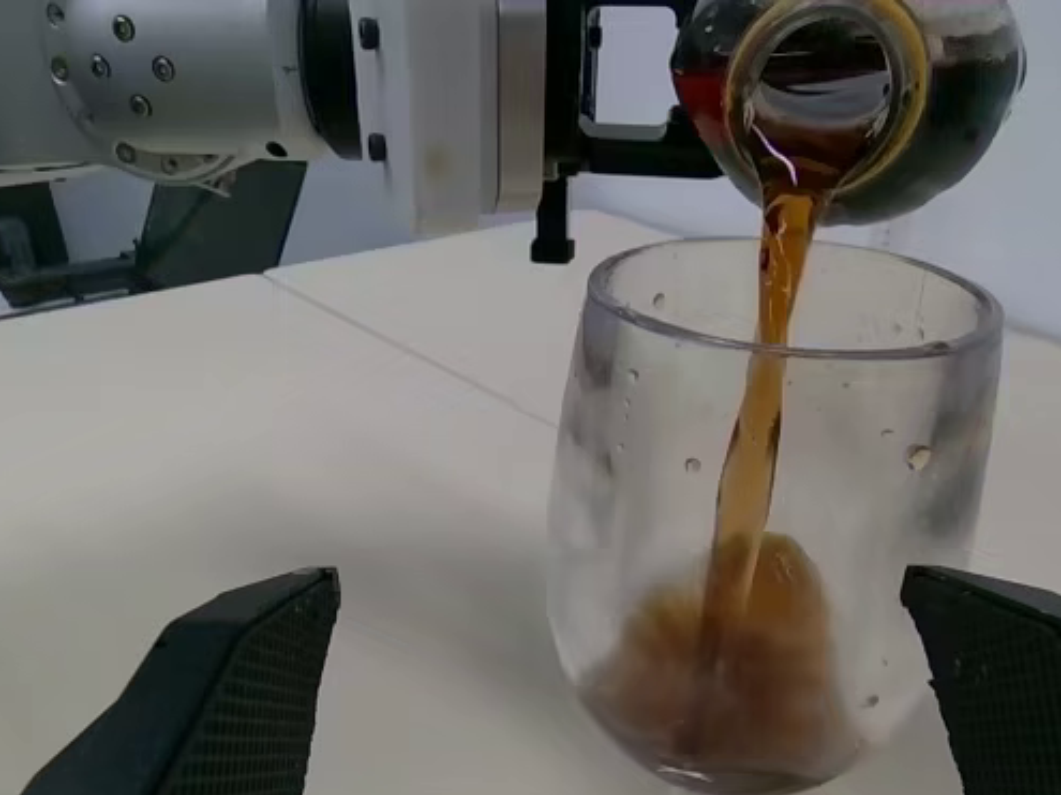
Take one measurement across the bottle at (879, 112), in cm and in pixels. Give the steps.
True span ≈ 5.1 cm
Endpoints: (689, 112), (1008, 112)
Apparent span = 1008 − 689 = 319 px
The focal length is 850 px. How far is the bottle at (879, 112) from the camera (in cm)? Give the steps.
Depth = focal length × true span ÷ apparent span = 850 × 5.1 ÷ 319 = 13.6 cm
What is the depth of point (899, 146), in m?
0.132
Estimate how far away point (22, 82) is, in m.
0.223
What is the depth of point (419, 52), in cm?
15.3
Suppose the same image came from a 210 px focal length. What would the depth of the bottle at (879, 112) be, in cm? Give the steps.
Depth = focal length × true span ÷ apparent span = 210 × 5.1 ÷ 319 = 3.4 cm
